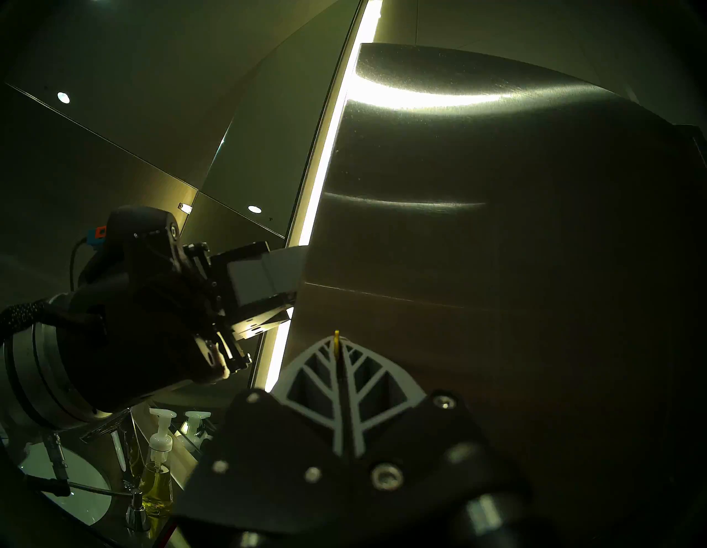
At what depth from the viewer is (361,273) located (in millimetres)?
143

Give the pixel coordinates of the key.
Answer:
[336,339]

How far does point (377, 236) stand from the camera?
0.148 m

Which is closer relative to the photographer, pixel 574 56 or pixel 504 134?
pixel 504 134

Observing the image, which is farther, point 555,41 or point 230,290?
point 555,41

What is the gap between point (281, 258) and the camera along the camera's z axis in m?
0.144

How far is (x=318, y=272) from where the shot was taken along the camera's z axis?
0.475ft

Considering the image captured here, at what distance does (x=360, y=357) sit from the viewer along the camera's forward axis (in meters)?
0.109

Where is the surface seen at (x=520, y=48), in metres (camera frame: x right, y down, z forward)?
(0.285, -0.370, 0.357)

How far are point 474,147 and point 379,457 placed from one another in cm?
16.9

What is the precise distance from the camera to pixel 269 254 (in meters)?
0.144

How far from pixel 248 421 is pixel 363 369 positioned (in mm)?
47

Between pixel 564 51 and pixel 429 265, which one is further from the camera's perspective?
pixel 564 51

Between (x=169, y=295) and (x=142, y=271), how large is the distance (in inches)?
0.59

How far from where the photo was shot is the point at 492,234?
0.458ft

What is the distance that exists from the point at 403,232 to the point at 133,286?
12.3 cm

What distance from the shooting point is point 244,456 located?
56mm

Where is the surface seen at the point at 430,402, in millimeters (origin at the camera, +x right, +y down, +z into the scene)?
(23, 37, 72)
